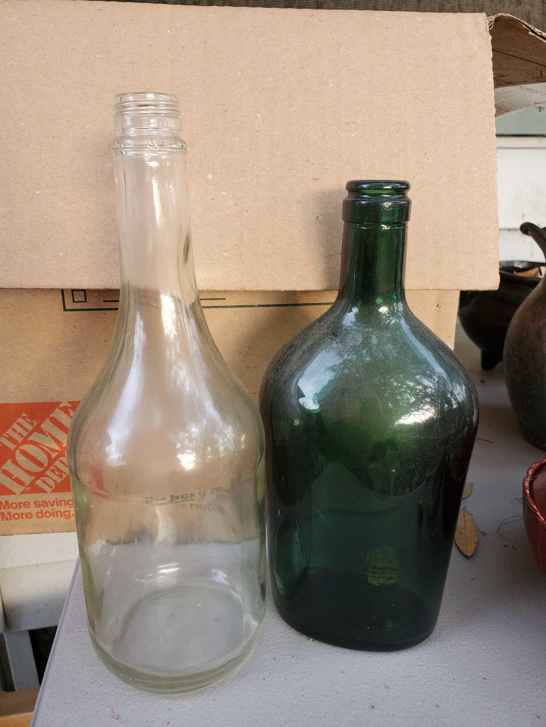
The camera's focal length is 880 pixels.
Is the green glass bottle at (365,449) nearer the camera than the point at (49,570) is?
Yes.
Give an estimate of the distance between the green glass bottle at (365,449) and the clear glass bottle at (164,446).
The distance is about 96 mm.
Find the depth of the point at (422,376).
423 mm or so.
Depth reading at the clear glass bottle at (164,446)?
I'd estimate 422 mm.
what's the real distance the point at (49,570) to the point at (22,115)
They're about 303 mm apart.
